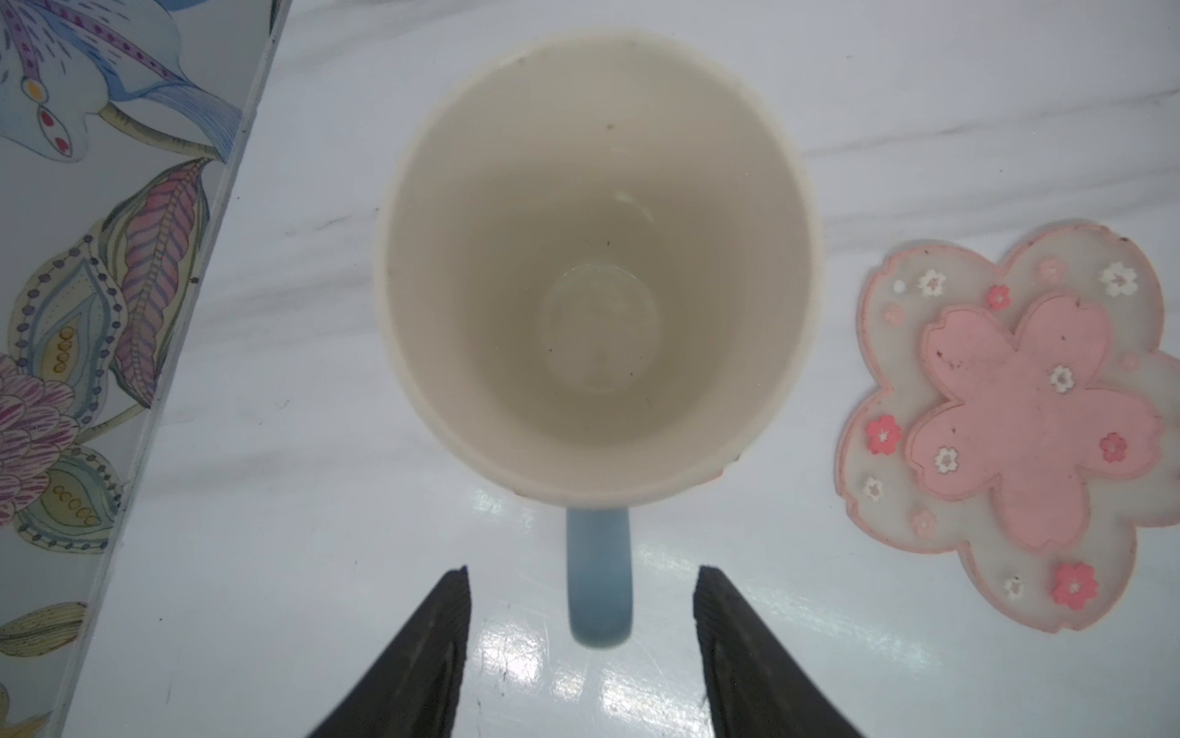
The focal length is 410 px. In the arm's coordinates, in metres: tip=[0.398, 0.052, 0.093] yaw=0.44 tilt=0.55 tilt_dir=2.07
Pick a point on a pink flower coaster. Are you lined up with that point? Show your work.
Pink flower coaster: pixel (1010, 449)
Where the gripper would land: (592, 500)
Offset right in the image ≈ 0.172 m
Offset up in the image ≈ 0.020 m
Image right, in the arm's axes = (cos(yaw), sin(yaw)) = (cos(0.44), sin(0.44)) = (0.905, 0.426)
Image up, in the arm's axes = (-sin(yaw), cos(yaw)) = (-0.426, 0.905)
Move = offset right · image right + offset up · image up = 0.172 · (0.905, 0.426) + 0.020 · (-0.426, 0.905) = (0.147, 0.091) m
Goal = tip + move = (0.398, 0.052) + (0.147, 0.091) = (0.545, 0.143) m
Length of the move = √(0.147² + 0.091²) = 0.173 m
Lined up (within 0.02 m)? 0.173 ≥ 0.02, so no
